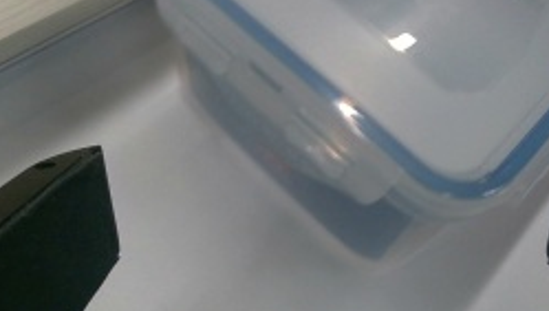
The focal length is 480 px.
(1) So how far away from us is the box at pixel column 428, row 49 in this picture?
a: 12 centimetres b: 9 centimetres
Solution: a
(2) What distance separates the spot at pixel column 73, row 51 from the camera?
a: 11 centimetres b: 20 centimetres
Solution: b
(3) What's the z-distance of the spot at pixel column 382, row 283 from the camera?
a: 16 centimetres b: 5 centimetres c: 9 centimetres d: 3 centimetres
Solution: a
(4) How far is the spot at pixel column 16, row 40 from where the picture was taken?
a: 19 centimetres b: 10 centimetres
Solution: a
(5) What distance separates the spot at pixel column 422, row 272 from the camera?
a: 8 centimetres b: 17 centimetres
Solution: b
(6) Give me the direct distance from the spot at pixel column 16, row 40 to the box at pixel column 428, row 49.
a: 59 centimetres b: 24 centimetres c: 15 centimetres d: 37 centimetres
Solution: c
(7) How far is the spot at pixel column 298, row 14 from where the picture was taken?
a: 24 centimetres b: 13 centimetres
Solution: b
